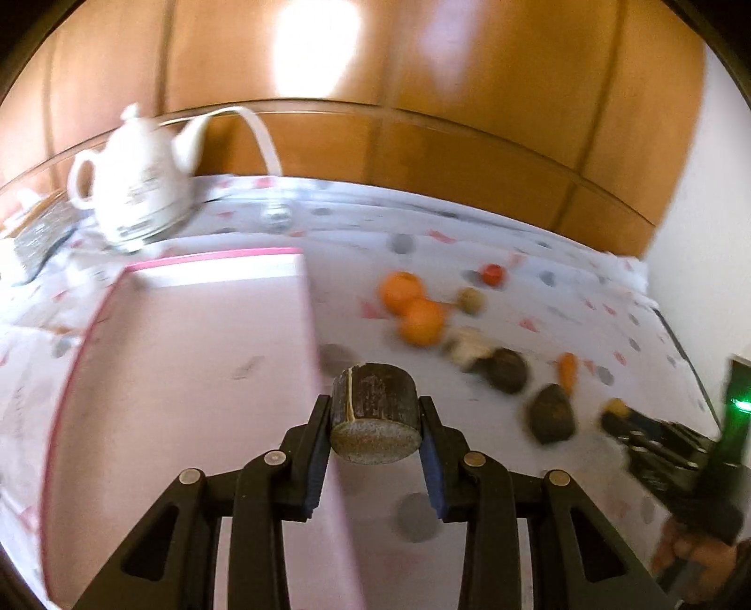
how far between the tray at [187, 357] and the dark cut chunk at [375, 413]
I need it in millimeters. Around 165 mm
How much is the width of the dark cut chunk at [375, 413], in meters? Around 0.033 m
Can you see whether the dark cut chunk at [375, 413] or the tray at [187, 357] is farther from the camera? The tray
